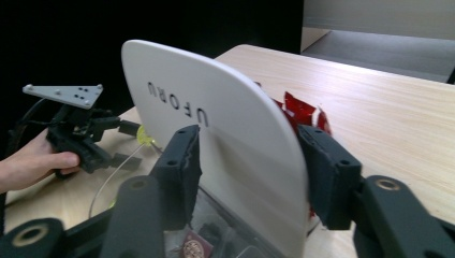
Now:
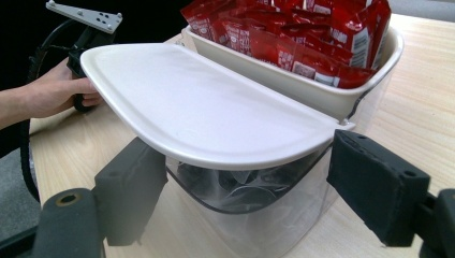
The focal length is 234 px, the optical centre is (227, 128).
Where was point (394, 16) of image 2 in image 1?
[367, 71]
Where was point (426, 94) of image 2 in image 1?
[401, 159]
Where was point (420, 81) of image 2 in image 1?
[394, 144]
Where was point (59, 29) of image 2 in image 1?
[39, 104]
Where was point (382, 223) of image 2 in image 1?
on the gripper
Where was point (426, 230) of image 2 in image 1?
on the gripper
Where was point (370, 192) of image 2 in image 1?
on the gripper
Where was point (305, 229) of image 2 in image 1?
out of view
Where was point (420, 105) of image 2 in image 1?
[395, 173]
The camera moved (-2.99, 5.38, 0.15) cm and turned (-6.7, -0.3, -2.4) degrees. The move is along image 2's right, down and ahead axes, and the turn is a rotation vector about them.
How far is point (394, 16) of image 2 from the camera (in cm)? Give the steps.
Same point in image 1: (367, 71)
Lens distortion: small
Corrected for the turn = (367, 71) rotated by (6.7, 0.3, 2.4) degrees = (377, 47)
Parallax in y = 47 - 16 = 31 px
Pixels from centre = 47 - 128 = -81 px
Depth = (focal length * move down - pixels from centre * move ahead) / parallax = (234 * 5.38 - (-81) * 0.15) / 31 = (1258.92 - (-12.15)) / 31 = 1271.07 / 31 = 41.0 cm
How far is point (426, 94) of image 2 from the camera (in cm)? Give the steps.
Same point in image 1: (401, 159)
Lens distortion: small
Corrected for the turn = (401, 159) rotated by (6.7, 0.3, 2.4) degrees = (400, 139)
Parallax in y = 139 - 94 = 45 px
Pixels from centre = 139 - 128 = 11 px
Depth = (focal length * move down - pixels from centre * move ahead) / parallax = (234 * 5.38 - 11 * 0.15) / 45 = (1258.92 - 1.65) / 45 = 1257.27 / 45 = 27.9 cm
